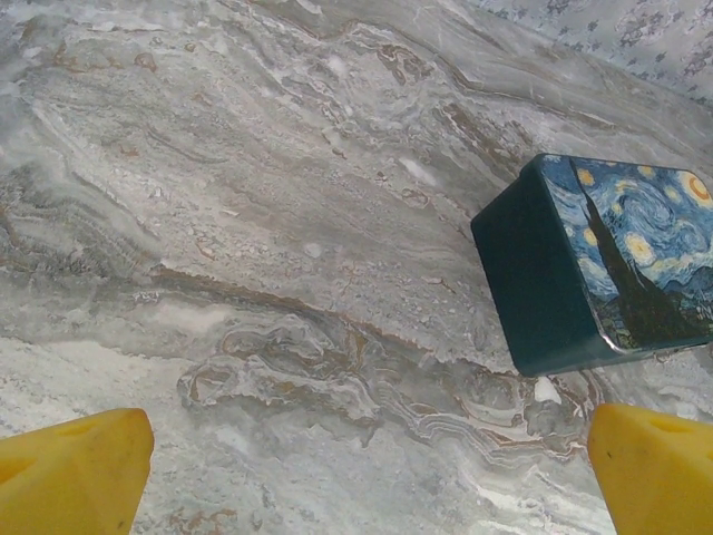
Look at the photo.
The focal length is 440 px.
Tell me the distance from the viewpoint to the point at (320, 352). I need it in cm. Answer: 24.4 cm
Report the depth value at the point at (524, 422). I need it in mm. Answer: 272 mm
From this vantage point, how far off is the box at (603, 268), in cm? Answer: 24.6 cm
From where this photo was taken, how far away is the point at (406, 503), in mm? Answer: 226 mm
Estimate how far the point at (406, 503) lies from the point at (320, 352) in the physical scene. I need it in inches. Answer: 3.5 in
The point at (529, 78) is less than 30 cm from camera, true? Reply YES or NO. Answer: NO
